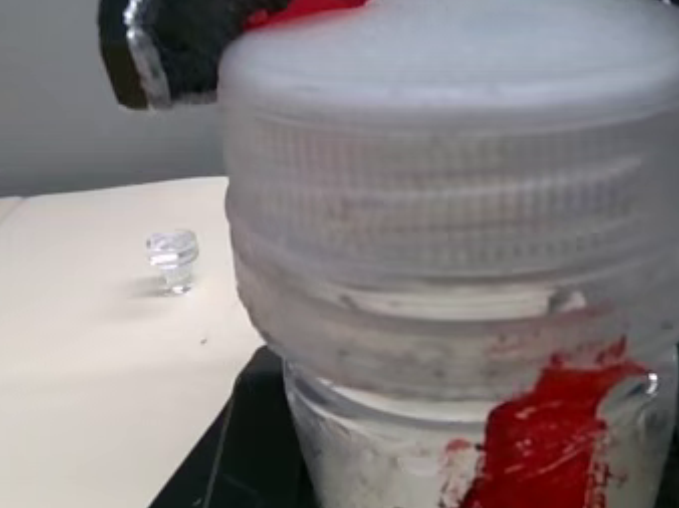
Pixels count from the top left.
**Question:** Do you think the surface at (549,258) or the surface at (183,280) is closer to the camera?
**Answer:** the surface at (549,258)

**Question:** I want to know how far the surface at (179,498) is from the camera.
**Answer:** about 6.4 centimeters

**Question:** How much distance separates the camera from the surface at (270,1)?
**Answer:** about 7.0 centimeters

